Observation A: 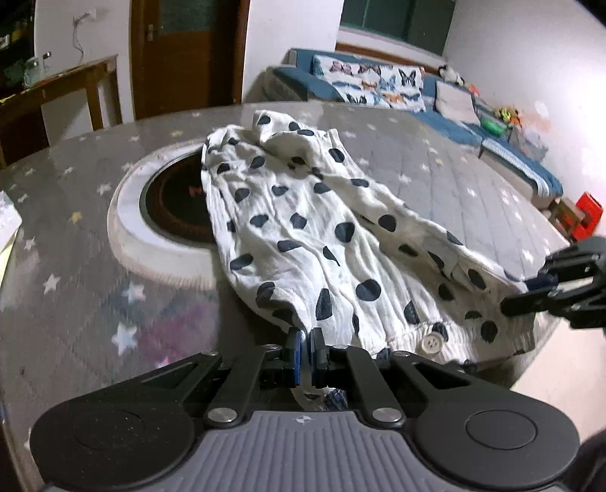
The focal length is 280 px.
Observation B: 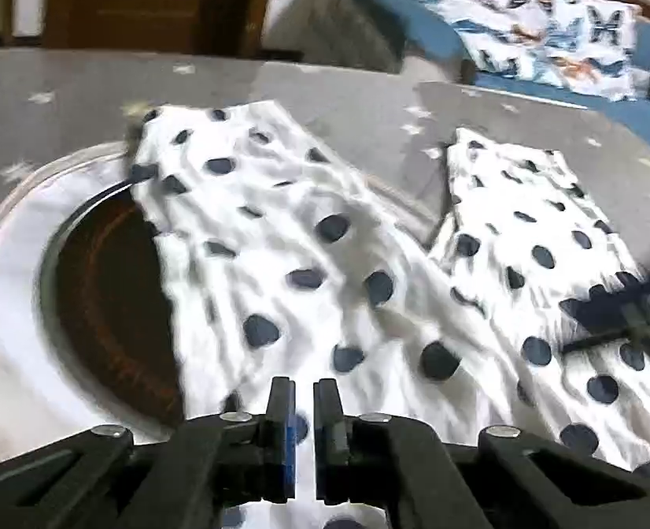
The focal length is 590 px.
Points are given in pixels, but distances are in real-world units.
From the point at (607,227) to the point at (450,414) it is 30.3 centimetres.
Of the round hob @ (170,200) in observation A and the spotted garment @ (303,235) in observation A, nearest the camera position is the spotted garment.
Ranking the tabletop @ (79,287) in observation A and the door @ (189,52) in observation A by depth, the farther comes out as the door.
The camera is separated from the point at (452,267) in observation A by 22.4 centimetres.
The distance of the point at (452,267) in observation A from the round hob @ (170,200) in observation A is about 30.6 centimetres.
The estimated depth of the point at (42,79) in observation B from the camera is 44.8 centimetres.
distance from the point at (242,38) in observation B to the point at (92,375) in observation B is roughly 217.8 centimetres
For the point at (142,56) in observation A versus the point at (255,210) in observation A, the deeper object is the point at (142,56) in observation A.
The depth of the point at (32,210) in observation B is 31.4 centimetres.
